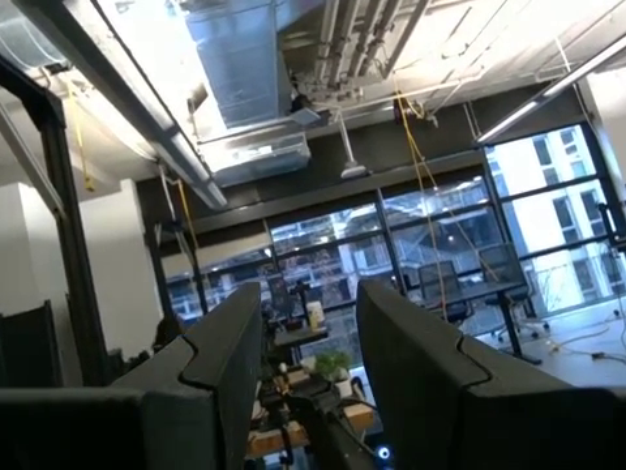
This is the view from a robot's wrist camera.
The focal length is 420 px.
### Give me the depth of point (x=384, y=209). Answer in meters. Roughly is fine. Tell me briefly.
The distance between the lens and point (x=384, y=209) is 5.36 m.

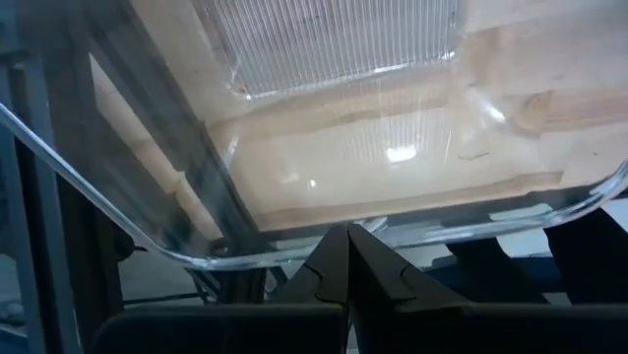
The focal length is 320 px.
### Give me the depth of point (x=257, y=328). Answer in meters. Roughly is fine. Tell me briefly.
The distance between the lens and point (x=257, y=328) is 0.03 m.

